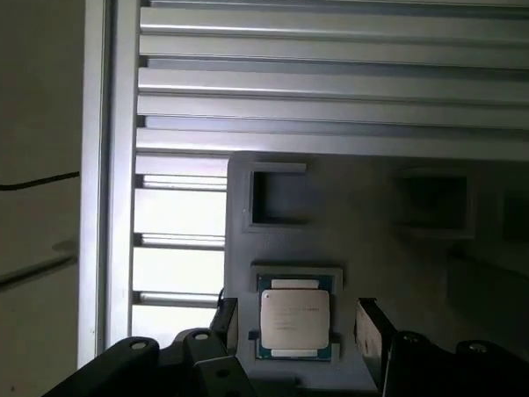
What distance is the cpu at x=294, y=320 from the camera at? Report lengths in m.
around 0.211 m
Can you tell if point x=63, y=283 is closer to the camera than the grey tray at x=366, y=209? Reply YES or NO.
NO
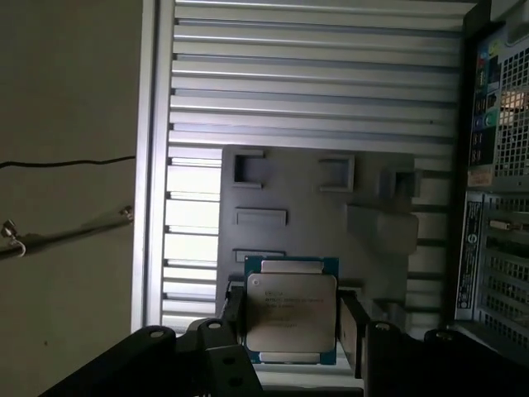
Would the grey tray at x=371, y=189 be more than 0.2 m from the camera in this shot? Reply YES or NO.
YES
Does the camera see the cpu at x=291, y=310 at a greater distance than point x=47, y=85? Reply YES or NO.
NO
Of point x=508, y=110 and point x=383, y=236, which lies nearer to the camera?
point x=383, y=236
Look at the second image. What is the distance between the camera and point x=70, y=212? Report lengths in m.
around 1.223 m
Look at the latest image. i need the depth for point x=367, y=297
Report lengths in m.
around 0.375 m
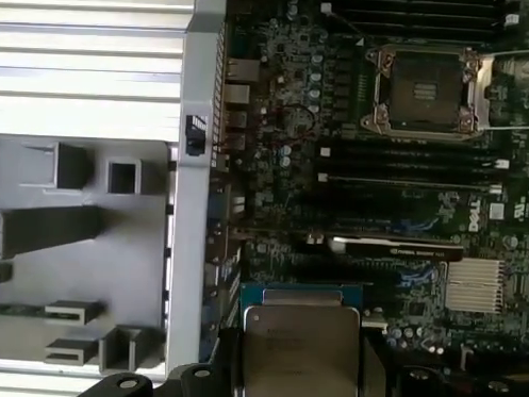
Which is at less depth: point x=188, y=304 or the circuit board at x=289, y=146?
point x=188, y=304
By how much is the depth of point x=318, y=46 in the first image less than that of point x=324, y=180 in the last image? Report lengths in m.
0.108 m
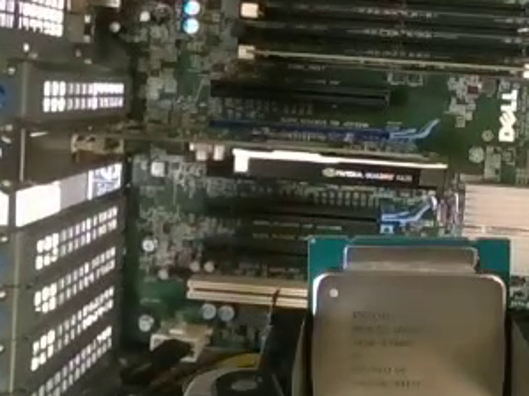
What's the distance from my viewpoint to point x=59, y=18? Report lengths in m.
around 0.324 m
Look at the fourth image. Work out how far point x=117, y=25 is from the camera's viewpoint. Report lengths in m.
around 0.352 m
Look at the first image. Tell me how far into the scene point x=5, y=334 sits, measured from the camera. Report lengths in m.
around 1.108 m
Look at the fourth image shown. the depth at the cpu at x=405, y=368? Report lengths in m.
around 0.159 m
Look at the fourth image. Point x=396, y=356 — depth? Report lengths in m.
around 0.159 m
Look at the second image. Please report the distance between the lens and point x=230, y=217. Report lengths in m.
around 0.370 m
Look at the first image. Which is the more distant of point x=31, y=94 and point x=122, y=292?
point x=31, y=94
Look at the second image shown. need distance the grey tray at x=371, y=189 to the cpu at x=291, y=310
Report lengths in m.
around 0.248 m
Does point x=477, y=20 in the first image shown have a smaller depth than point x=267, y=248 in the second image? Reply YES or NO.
YES
